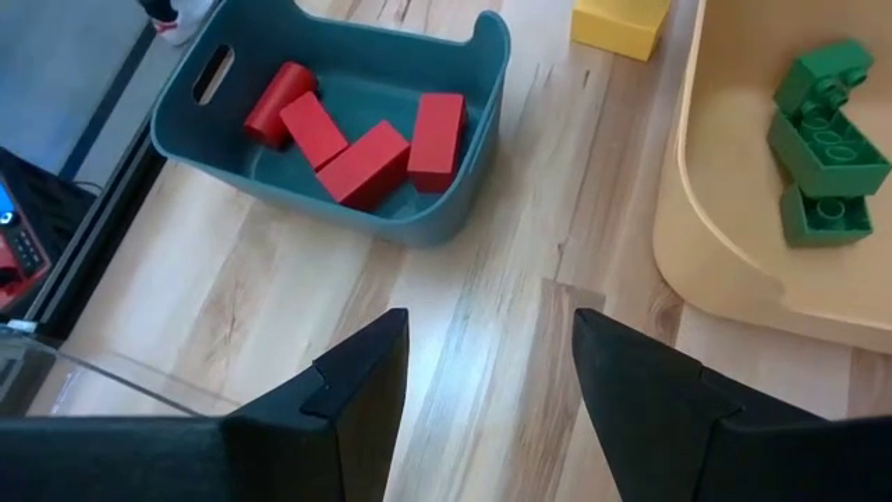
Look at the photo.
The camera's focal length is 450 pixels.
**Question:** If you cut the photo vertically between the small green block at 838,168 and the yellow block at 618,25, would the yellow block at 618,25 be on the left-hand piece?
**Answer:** Yes

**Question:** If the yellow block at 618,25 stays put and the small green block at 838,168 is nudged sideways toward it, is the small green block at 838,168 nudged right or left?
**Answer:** Left

